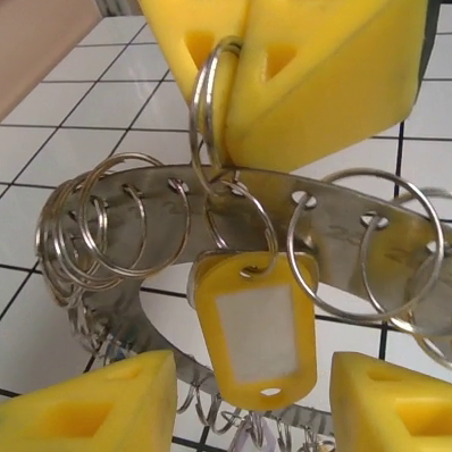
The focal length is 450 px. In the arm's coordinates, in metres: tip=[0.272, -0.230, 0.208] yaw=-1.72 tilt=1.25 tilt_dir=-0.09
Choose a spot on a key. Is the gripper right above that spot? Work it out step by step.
Key: pixel (254, 333)
Going straight down, the gripper lands at: (253, 372)
Gap right in the image ~ 0.003 m
Gap up in the image ~ 0.002 m
Image right, in the arm's axes = (cos(yaw), sin(yaw)) = (cos(-1.72), sin(-1.72)) = (-0.149, -0.989)
Image up, in the arm's axes = (-sin(yaw), cos(yaw)) = (0.989, -0.149)
Move = gap right * image right + gap up * image up = 0.003 * (-0.149, -0.989) + 0.002 * (0.989, -0.149) = (0.002, -0.003) m
Target = tip + move = (0.272, -0.230) + (0.002, -0.003) = (0.274, -0.233) m
Length of the move = sqrt(0.002**2 + (-0.003)**2) = 0.004 m
Lined up (within 0.02 m)? 0.004 < 0.02, so yes
